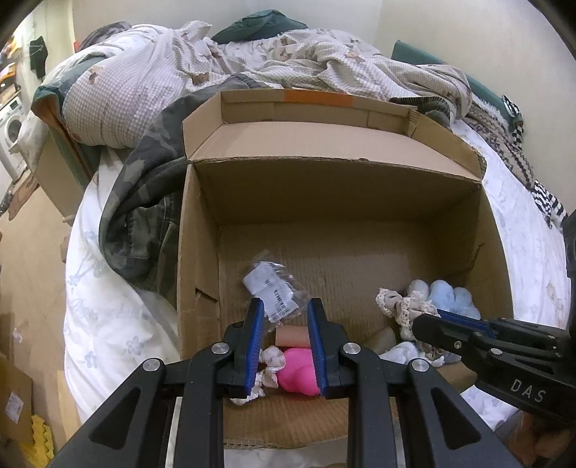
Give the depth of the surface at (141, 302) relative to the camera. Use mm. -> 194 millimeters.
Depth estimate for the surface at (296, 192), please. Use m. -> 0.194 meters.
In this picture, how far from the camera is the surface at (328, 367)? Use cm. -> 7.0 centimeters.
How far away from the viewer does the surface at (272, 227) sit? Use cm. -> 24.5 centimeters.
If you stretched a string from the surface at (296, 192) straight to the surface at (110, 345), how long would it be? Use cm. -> 25.1 centimeters.
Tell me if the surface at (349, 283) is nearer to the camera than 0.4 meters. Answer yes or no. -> Yes.
